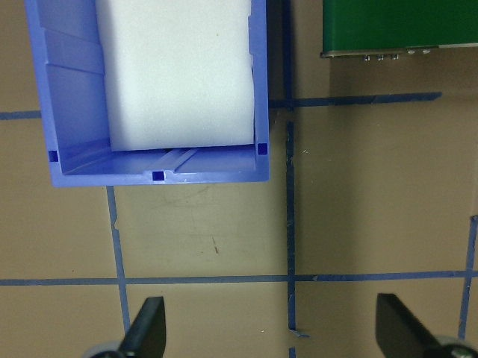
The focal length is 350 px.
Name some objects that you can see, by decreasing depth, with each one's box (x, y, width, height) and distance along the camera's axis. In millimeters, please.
1. white foam sheet: [96, 0, 158, 151], 393 mm
2. green box: [323, 0, 155, 57], 339 mm
3. blue plastic bin: [25, 0, 245, 186], 329 mm

